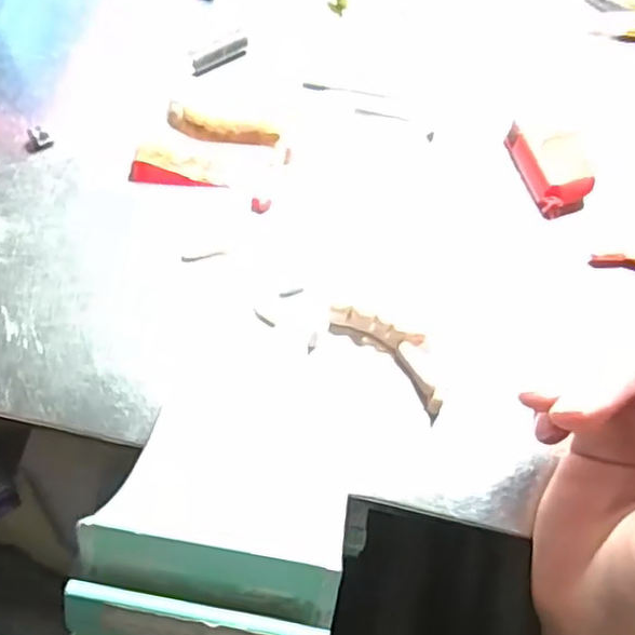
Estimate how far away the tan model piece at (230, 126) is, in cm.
33.0
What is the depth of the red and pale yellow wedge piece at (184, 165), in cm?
31.6
